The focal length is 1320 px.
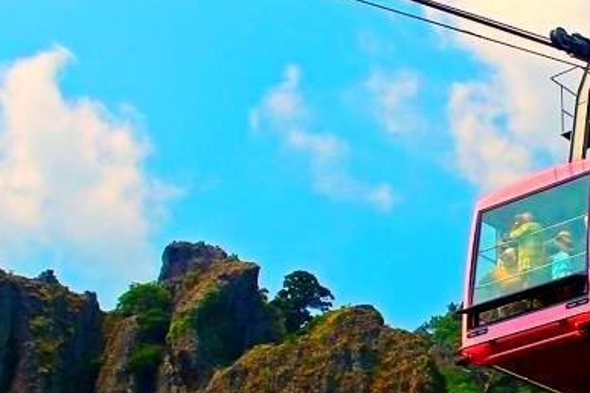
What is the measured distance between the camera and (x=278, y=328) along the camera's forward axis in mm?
74070

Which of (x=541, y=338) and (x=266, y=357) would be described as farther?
(x=266, y=357)

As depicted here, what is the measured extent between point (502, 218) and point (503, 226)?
0.31 ft

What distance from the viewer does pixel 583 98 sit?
15134 mm

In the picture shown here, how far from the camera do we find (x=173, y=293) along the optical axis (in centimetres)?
7715

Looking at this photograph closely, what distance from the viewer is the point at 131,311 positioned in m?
74.8

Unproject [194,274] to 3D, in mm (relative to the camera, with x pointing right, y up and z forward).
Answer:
(-5615, -4438, 75680)

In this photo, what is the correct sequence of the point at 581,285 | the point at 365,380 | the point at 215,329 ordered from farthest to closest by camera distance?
the point at 215,329, the point at 365,380, the point at 581,285

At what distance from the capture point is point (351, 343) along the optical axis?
57396mm

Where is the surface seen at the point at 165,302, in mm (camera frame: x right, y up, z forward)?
(-7239, -5987, 75863)

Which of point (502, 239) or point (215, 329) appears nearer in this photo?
point (502, 239)

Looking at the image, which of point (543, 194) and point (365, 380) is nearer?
point (543, 194)

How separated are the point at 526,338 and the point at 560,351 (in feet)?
1.19

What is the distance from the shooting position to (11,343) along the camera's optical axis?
217 feet

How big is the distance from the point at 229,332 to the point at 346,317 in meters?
13.9

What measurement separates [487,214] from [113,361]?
57.2 metres

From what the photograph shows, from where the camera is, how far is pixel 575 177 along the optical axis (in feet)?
44.5

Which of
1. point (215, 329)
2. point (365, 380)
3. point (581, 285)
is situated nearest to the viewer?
point (581, 285)

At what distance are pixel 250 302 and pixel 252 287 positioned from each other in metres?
0.94

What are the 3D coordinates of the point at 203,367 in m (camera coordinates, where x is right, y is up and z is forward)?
(-4.59, -8.72, 68.07)

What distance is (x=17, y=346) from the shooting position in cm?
6625

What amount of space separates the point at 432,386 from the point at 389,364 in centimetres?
241

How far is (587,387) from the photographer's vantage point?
1406cm
